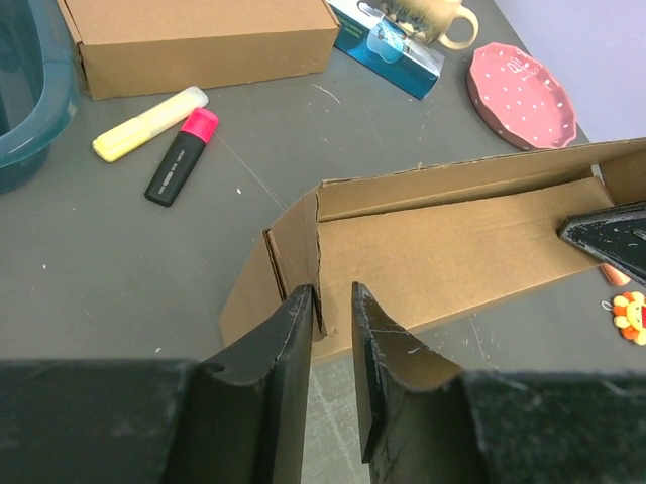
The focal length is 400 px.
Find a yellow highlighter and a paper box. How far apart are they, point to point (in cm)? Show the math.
Yellow highlighter: pixel (117, 141), depth ≈ 33.8 cm
Paper box: pixel (445, 241), depth ≈ 21.0 cm
Difference across the image ≈ 25.9 cm
Depth difference = 33.8 − 21.0 = 12.8 cm
Total distance = √(difference across the image² + depth difference²) = √(25.9² + 12.8²) = 28.9 cm
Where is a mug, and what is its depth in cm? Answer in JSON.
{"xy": [425, 19], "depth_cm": 49.7}
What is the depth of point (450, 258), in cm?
20.6
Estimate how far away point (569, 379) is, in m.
0.033
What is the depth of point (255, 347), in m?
0.087
